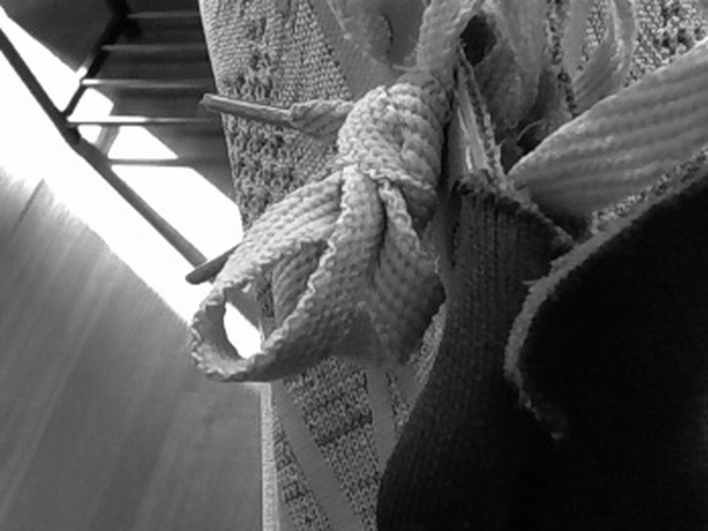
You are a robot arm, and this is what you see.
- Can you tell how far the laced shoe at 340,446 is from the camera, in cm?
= 11.0
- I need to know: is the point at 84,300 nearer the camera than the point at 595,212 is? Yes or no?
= No.
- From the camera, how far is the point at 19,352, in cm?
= 74.5
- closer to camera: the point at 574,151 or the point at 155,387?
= point at 574,151
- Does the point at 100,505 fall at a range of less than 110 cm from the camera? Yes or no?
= Yes.
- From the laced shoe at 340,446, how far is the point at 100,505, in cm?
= 57.6
